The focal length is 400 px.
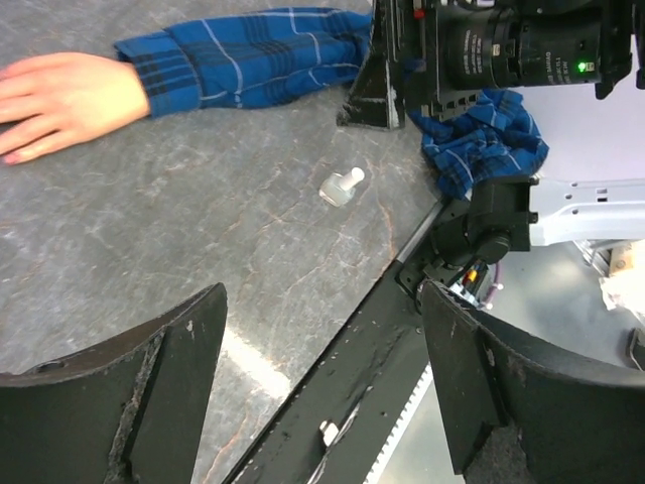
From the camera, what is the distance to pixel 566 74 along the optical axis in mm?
259

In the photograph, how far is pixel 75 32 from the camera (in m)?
0.406

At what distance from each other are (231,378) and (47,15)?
41.1 cm

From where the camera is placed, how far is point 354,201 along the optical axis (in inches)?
20.24

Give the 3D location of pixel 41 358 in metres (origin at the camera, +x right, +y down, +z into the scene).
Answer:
(-0.232, 0.093, 0.316)

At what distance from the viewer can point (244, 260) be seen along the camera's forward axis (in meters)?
0.421

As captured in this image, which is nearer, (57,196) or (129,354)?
(129,354)

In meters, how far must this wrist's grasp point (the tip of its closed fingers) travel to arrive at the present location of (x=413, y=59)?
0.236

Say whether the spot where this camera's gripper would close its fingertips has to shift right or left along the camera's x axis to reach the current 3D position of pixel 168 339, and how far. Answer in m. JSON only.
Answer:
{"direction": "left", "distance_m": 0.037}

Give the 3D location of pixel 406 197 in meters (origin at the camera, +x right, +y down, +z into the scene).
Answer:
(0.111, -0.065, 0.559)

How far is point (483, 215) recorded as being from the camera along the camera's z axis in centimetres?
44.2

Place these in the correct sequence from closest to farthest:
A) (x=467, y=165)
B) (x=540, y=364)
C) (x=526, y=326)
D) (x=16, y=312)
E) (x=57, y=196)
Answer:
1. (x=540, y=364)
2. (x=16, y=312)
3. (x=57, y=196)
4. (x=467, y=165)
5. (x=526, y=326)

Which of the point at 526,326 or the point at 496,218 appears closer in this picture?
the point at 496,218

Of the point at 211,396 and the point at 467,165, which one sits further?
the point at 467,165

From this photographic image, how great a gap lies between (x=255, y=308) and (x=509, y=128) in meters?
0.519

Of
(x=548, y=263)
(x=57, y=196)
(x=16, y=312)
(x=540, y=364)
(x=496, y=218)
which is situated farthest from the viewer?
(x=548, y=263)

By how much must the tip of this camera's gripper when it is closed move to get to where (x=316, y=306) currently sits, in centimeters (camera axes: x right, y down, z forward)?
(-1.1, 5.2, 29.6)

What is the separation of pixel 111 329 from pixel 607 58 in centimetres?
42.6

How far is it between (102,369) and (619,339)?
85.7 cm

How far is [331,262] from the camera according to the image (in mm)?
471

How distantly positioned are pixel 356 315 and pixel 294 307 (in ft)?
0.260

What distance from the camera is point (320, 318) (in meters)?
0.443

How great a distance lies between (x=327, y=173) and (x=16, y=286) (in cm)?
33.9

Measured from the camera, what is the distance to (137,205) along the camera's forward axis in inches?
15.19

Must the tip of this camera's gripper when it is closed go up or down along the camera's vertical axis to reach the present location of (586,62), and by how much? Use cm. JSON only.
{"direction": "up", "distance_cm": 13.4}

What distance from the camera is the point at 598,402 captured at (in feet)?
0.174

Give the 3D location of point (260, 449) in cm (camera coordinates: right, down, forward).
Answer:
(-6.5, 19.6, 37.3)
